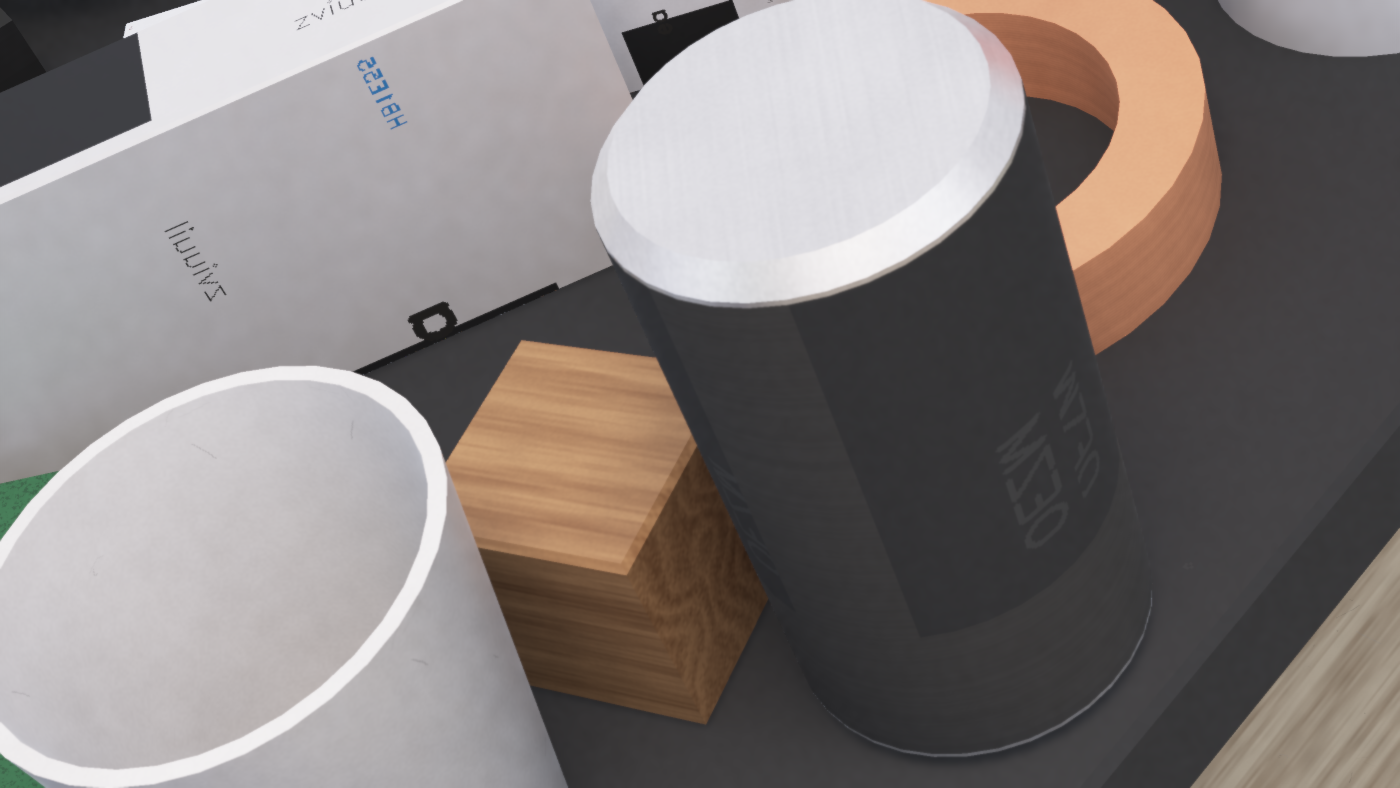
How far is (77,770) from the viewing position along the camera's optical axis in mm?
321

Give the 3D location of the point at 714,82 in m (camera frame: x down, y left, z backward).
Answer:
(-0.047, -0.002, -0.339)

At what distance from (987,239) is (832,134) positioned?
0.091 ft

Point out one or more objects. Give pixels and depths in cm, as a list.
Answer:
- can (885, 364): 31.8 cm

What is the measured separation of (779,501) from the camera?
13.59 inches

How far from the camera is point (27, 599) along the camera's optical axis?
361 mm

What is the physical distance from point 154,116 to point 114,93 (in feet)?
0.05

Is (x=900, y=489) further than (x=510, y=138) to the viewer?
No

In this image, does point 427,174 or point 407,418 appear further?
point 427,174

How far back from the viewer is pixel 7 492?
48.0 centimetres

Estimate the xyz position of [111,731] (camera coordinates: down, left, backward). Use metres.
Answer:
(0.056, 0.098, -0.372)

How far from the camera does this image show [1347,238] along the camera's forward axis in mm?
446

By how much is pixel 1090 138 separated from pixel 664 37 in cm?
11.0

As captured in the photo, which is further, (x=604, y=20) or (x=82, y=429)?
(x=604, y=20)

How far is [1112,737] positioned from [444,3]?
0.646 feet

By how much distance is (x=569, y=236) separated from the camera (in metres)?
0.50

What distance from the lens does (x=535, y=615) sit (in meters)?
0.41

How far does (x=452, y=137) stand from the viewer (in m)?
0.47
